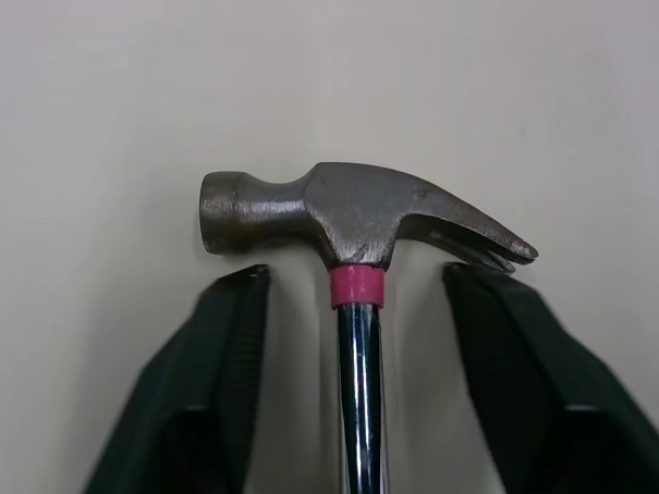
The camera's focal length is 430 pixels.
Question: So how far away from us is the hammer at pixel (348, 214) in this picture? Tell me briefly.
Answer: 9.4cm, roughly.

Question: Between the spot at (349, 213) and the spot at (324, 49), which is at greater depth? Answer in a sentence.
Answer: The more distant is the spot at (324, 49).

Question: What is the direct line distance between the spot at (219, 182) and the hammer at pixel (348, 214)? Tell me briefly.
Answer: 2.9cm

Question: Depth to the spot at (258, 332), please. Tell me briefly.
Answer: Close to 8.5cm.

